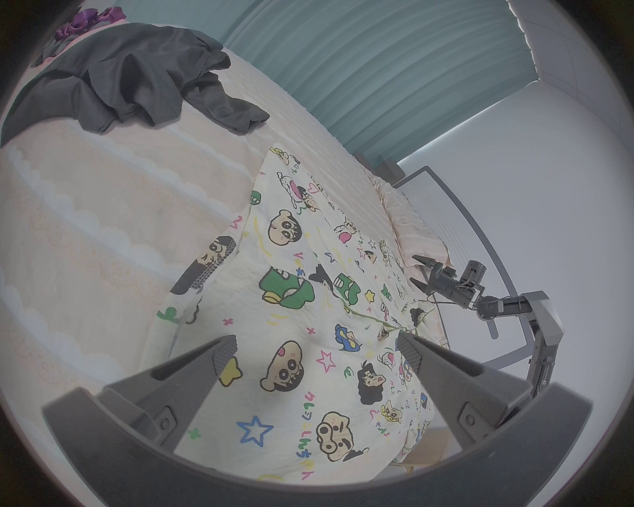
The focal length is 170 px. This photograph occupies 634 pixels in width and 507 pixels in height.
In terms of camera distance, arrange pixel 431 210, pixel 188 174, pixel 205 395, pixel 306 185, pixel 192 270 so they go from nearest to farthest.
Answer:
pixel 205 395
pixel 192 270
pixel 188 174
pixel 306 185
pixel 431 210

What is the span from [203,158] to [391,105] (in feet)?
5.258

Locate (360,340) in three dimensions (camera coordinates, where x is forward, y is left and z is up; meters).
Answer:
(0.219, -0.061, -0.121)

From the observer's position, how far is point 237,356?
0.105 m

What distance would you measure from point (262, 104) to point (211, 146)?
34.6 centimetres

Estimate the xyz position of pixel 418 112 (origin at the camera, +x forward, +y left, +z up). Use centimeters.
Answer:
(107.3, -87.7, 122.3)

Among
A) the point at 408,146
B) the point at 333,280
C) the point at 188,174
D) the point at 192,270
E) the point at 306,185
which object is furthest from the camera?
the point at 408,146

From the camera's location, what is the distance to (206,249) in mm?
123

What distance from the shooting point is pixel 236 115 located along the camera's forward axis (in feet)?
0.682

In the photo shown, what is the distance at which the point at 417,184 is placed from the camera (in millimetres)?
1214

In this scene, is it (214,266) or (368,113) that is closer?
(214,266)

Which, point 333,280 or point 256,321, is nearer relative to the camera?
point 256,321

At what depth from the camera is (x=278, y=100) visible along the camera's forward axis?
52.3 centimetres

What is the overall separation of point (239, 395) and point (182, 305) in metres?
0.074

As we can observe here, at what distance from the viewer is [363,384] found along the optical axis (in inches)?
6.85

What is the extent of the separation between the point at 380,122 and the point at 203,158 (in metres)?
1.607

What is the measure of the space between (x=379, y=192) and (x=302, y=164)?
742 mm

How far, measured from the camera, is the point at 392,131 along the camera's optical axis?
1267 mm

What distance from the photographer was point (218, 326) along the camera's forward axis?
0.336ft

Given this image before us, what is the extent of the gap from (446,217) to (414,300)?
851mm

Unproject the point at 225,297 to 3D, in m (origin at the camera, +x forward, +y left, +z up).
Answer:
(0.112, 0.066, -0.032)

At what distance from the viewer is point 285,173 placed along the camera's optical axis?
255 millimetres
